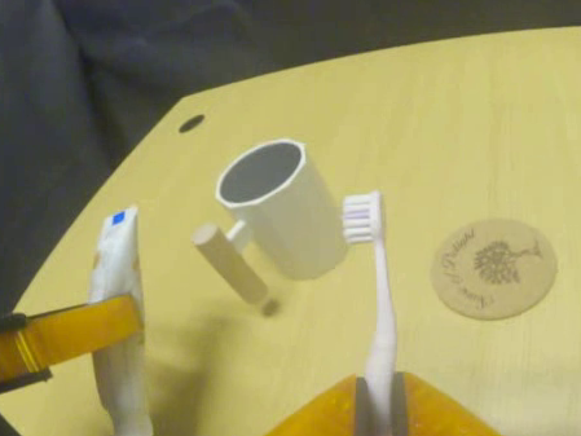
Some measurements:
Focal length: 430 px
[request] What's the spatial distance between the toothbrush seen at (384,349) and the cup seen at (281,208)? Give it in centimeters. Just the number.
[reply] 15.5
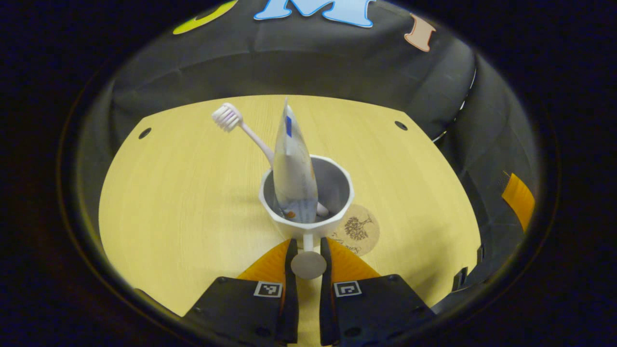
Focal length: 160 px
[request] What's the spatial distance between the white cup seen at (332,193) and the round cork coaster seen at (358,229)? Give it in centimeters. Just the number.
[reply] 10.7
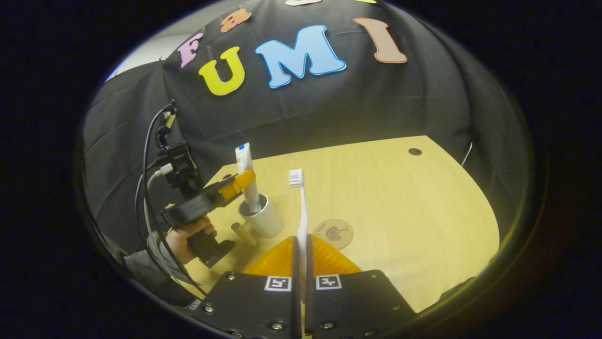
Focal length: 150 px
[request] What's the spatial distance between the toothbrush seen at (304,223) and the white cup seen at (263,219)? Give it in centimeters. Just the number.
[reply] 15.7
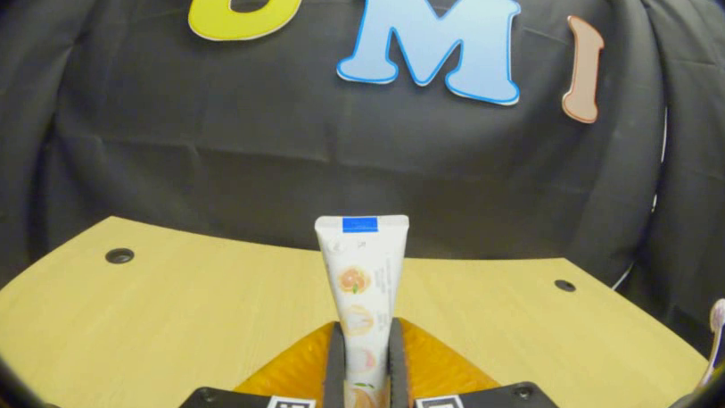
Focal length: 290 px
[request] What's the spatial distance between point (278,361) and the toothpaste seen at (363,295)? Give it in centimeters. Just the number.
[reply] 4.6
